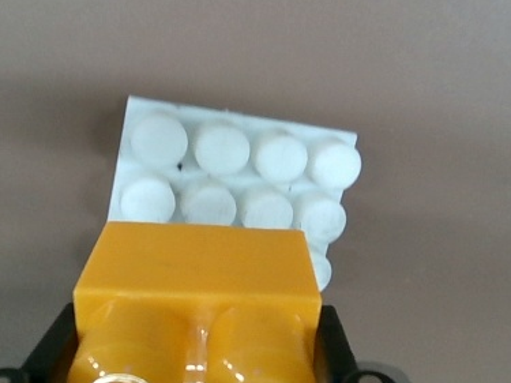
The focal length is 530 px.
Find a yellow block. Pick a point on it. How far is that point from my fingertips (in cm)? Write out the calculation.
Where the fingertips would meet: at (200, 328), depth ≈ 16.4 cm
Yellow block: at (206, 307), depth ≈ 13.0 cm
Ahead = object depth − fingertip depth = 13.0 − 16.4 = -3.4 cm
Right of the fingertips ≈ 0.4 cm
Down from the fingertips ≈ -1.8 cm
Total distance = √(ahead² + right² + down²) = √((-3.4)² + 0.4² + (-1.8)²) = 3.9 cm
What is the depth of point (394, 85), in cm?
29.9
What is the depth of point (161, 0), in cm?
25.4
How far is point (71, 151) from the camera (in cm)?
26.2
